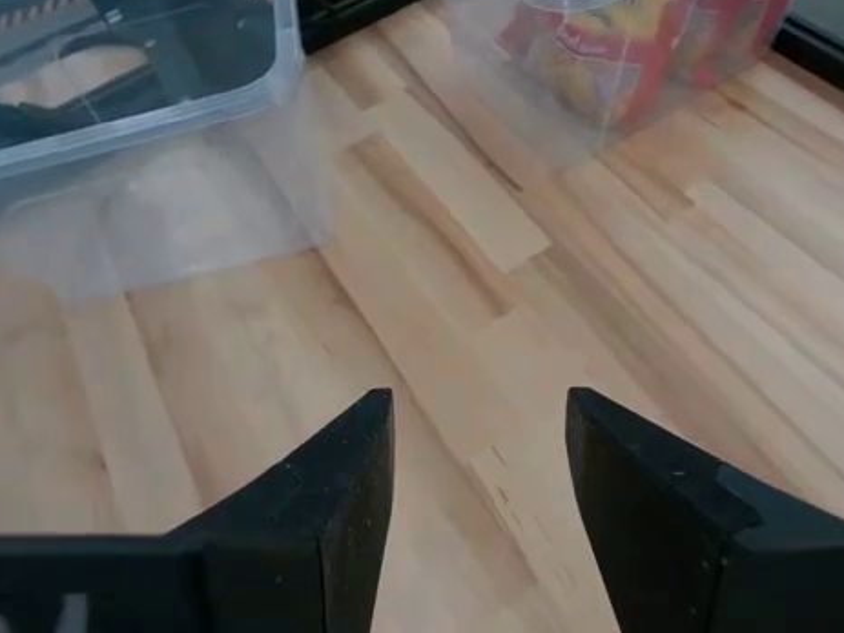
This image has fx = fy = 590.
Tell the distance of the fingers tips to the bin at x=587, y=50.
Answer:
The gap is 0.305 metres.
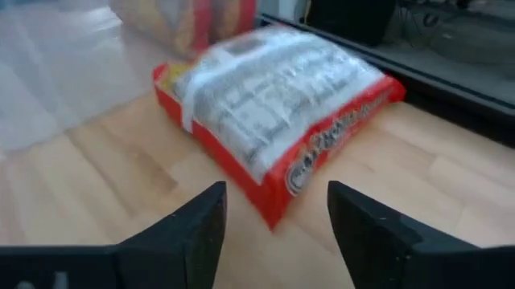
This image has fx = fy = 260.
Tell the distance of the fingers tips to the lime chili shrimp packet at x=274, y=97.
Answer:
The gap is 0.049 metres.
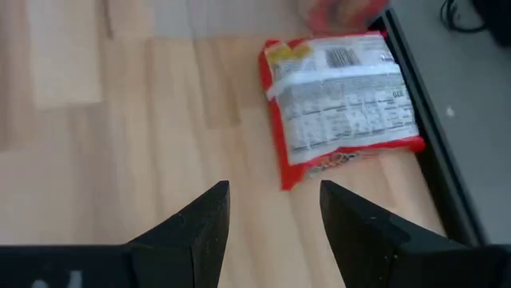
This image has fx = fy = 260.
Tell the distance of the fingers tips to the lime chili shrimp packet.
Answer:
The gap is 0.104 metres.
